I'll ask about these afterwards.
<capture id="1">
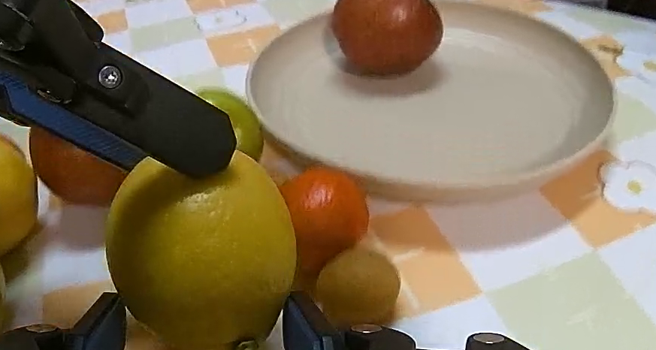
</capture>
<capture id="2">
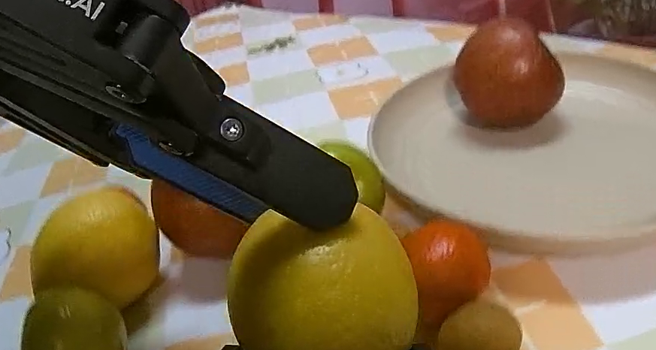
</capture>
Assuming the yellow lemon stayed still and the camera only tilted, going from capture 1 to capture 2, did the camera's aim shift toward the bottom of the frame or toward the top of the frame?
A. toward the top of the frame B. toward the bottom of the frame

A.

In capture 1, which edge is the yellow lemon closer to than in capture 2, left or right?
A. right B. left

B.

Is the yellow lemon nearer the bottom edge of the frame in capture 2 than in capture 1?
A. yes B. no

A.

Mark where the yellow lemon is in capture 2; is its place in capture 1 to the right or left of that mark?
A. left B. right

A.

